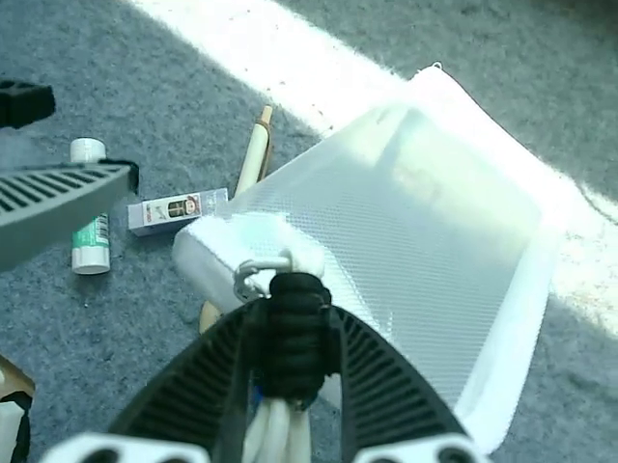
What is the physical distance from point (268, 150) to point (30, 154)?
0.16 metres

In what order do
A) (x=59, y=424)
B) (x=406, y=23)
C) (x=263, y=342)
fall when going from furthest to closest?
(x=406, y=23)
(x=59, y=424)
(x=263, y=342)

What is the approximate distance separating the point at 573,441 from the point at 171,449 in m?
0.25

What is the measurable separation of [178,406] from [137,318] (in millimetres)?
188

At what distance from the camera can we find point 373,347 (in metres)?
0.11

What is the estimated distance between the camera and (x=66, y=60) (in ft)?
1.01

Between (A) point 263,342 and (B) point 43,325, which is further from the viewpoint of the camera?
(B) point 43,325

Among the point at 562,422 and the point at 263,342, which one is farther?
the point at 562,422

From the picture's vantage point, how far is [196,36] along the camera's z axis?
0.32 metres

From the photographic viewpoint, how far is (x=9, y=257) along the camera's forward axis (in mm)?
111

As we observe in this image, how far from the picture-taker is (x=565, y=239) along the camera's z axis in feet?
0.90

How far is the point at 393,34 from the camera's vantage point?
322 millimetres

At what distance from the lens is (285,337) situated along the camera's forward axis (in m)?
0.12

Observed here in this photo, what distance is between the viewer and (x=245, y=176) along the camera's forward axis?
259mm

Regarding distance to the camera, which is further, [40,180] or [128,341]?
[128,341]

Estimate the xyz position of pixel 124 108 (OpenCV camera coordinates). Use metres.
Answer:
(-0.133, -0.084, 0.296)

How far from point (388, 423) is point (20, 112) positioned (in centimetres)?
16.4

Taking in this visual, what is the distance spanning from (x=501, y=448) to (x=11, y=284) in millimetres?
297

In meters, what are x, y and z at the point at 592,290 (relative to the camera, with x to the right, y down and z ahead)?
(0.165, 0.036, 0.265)

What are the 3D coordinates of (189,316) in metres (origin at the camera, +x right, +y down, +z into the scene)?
(-0.076, 0.049, 0.255)

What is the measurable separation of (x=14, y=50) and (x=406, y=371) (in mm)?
358

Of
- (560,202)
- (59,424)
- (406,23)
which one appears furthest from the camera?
(406,23)

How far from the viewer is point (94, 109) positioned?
296mm
